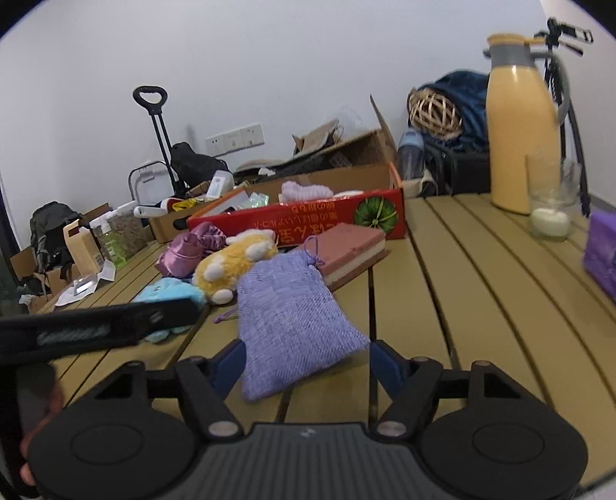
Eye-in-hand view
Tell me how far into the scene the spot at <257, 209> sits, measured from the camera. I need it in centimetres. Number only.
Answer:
38.8
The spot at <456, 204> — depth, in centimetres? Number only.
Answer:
45.3
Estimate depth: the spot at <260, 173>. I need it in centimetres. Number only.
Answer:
82.4
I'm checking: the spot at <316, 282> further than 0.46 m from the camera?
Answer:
nope
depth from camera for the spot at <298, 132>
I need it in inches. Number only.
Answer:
40.1
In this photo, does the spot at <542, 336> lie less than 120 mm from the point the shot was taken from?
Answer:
nope
